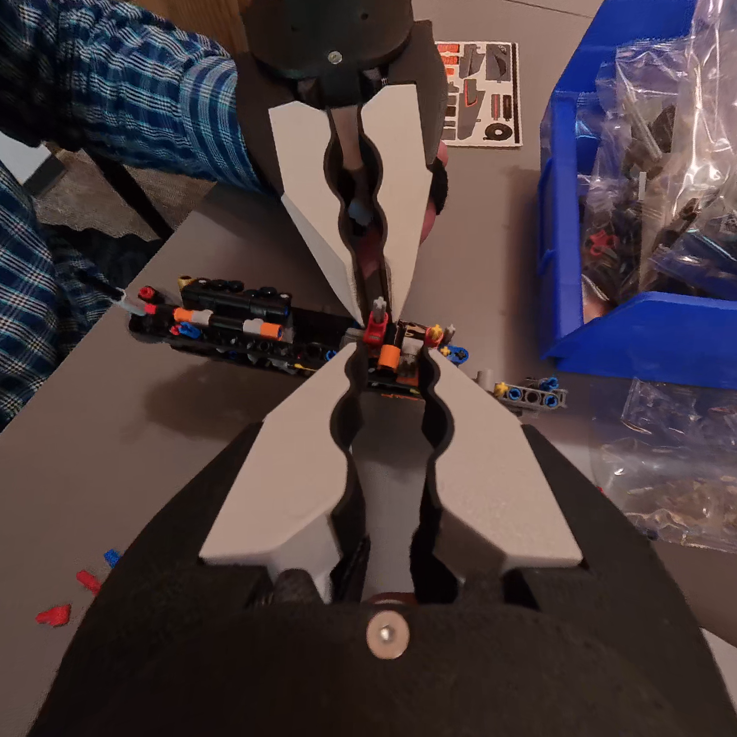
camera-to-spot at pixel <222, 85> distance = 264 millimeters
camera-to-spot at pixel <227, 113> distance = 264 millimeters
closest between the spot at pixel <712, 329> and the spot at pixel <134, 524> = The spot at pixel <712, 329>
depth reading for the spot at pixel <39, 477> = 239 millimeters
